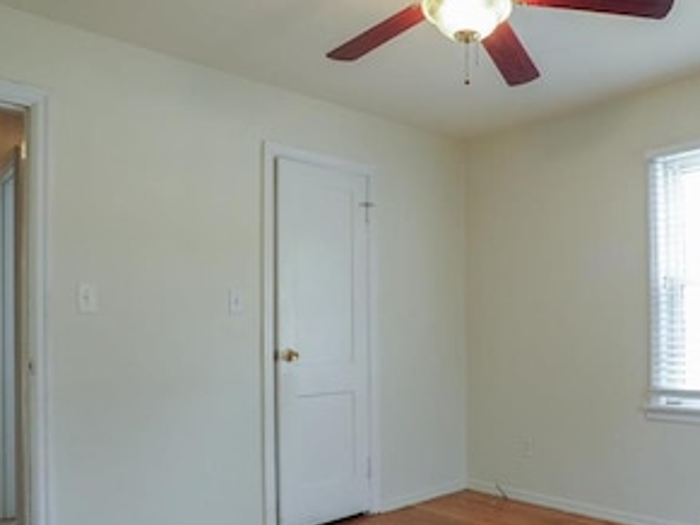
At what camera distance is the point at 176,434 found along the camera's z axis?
3230 mm

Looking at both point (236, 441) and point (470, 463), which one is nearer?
point (236, 441)

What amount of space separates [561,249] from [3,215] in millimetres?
3420

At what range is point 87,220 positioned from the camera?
3.13 metres

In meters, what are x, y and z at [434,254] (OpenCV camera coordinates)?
(0.61, -0.05, 4.38)

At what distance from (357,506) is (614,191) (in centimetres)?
245

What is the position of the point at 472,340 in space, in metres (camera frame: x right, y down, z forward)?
(0.90, 0.57, 4.42)

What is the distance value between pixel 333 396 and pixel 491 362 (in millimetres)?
1171

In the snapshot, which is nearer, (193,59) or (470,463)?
(193,59)

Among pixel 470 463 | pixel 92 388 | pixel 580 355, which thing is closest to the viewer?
pixel 92 388

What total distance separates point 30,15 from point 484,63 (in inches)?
77.8

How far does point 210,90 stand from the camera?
353 cm

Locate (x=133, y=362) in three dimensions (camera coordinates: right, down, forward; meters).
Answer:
(-0.96, 0.48, 3.16)

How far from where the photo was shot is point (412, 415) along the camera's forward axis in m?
4.14

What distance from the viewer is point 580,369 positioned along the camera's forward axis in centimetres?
366

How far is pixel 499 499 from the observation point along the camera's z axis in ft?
13.1

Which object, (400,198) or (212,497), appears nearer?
(212,497)

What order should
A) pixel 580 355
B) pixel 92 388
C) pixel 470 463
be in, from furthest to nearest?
pixel 470 463, pixel 580 355, pixel 92 388

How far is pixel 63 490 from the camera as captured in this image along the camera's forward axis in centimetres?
292

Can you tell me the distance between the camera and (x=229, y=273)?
3.49 meters

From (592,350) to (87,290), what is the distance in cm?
267

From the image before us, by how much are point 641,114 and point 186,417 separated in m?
2.93

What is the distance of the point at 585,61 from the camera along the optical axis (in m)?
3.10
